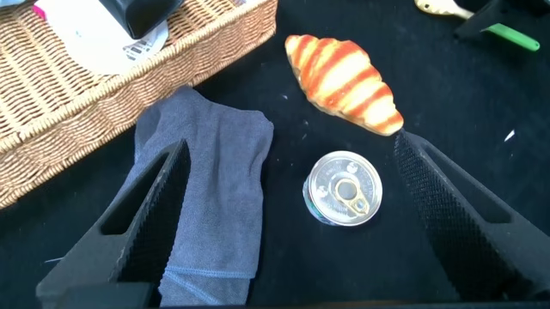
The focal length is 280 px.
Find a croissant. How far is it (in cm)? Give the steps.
Location: (346, 90)
Endpoints: (311, 36), (373, 132)
Size in pixels = sqrt((373 - 311)^2 + (132 - 36)^2) = 114 px
Actual size ≈ 12.2 cm
Depth = focal length * actual size / size in pixels = 280 * 12.2 / 114 = 30.0 cm
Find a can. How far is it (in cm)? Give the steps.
Location: (342, 184)
Endpoints: (342, 151), (342, 225)
Size in pixels = 225 - 151 = 74 px
Actual size ≈ 6.6 cm
Depth = focal length * actual size / size in pixels = 280 * 6.6 / 74 = 25.0 cm
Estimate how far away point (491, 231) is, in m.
0.076
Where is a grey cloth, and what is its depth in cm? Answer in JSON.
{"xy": [226, 133], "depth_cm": 26.9}
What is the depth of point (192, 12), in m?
0.324
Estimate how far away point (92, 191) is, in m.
0.253
